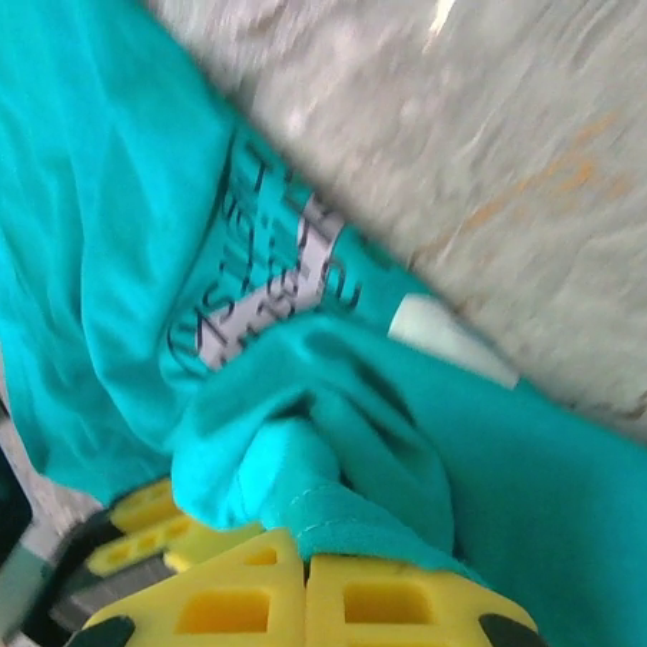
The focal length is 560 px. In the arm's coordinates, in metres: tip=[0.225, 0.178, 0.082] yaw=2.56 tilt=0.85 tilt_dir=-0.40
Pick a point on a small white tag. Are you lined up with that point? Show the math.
Small white tag: at (453, 341)
Going straight down, the gripper lands at: (488, 409)
Error right in the picture: about -0.015 m
Error up in the picture: about 0.009 m
Picture right, in the arm's axes = (cos(yaw), sin(yaw)) = (cos(2.56), sin(2.56)) = (-0.836, 0.549)
Picture up, in the arm's axes = (-sin(yaw), cos(yaw)) = (-0.549, -0.836)
Move = error right * picture right + error up * picture up = -0.015 * (-0.836, 0.549) + 0.009 * (-0.549, -0.836) = (0.008, -0.016) m
Target = tip + move = (0.225, 0.178) + (0.008, -0.016) = (0.233, 0.162) m
Length of the move = sqrt(0.008^2 + (-0.016)^2) = 0.018 m
Lined up (within 0.02 m)? 0.018 < 0.02, so yes
